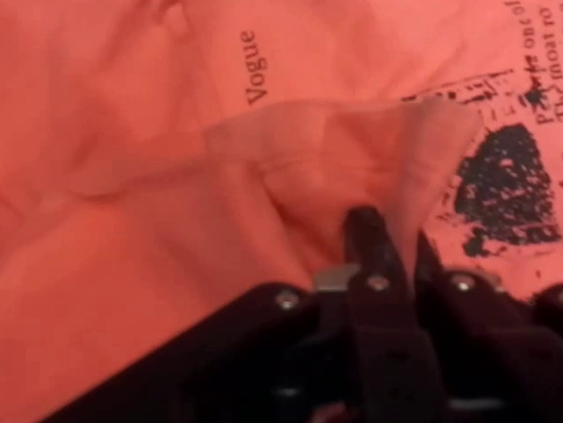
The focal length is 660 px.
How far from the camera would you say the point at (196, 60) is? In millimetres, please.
258 millimetres
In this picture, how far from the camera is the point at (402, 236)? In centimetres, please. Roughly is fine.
15 centimetres
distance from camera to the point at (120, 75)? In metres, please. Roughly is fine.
0.26 metres
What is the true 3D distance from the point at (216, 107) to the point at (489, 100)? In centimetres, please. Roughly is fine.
11 centimetres
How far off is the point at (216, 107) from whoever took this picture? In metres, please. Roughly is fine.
0.26 metres
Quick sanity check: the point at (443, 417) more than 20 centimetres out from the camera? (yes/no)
no
